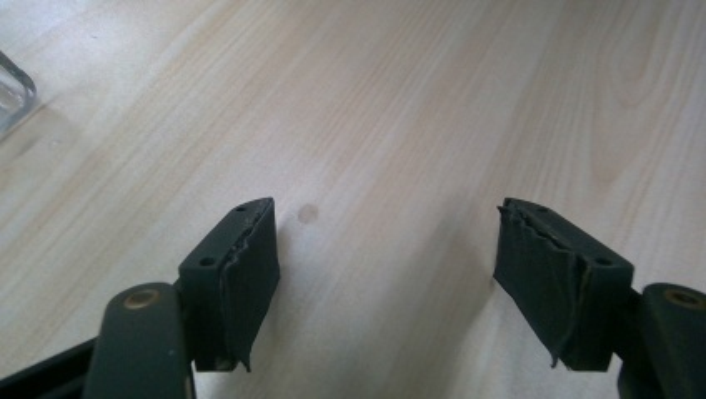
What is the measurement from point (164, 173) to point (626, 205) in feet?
0.493

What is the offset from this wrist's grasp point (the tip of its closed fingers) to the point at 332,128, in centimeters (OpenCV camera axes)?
(-1.7, -3.2, 0.9)

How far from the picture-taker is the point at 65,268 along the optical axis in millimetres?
101

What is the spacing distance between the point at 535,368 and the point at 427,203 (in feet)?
0.179

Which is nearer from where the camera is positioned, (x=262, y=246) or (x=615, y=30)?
(x=262, y=246)

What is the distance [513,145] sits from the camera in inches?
4.90

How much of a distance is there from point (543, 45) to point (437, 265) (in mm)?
101

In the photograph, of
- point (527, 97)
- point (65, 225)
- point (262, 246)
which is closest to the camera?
point (262, 246)

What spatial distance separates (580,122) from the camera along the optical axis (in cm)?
13.0

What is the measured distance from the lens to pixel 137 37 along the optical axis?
0.132m

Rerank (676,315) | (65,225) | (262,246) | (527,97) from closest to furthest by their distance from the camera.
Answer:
(676,315), (262,246), (65,225), (527,97)

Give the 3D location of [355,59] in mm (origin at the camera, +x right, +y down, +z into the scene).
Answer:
(1, -52, 134)

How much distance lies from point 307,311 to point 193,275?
4.5cm

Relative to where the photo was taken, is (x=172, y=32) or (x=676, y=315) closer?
(x=676, y=315)

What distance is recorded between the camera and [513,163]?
0.122 m

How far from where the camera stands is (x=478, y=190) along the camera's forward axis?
4.62 inches

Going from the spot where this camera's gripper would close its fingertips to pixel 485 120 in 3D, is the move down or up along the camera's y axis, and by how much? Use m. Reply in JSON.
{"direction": "up", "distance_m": 0.035}

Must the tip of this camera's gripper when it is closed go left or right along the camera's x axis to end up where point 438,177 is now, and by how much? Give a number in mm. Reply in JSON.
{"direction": "right", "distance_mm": 18}

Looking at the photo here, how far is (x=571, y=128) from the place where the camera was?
12.8cm

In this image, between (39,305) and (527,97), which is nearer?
(39,305)

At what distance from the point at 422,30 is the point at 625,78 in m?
0.081

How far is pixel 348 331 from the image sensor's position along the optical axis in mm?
99

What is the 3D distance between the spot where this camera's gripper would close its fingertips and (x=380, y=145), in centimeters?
2.7

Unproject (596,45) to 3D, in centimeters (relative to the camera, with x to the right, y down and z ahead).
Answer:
(9.8, -6.2, 14.4)

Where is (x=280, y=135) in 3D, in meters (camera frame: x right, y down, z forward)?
(-0.024, -0.021, 0.121)

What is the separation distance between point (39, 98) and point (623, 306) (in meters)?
0.172

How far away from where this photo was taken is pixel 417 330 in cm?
10.0
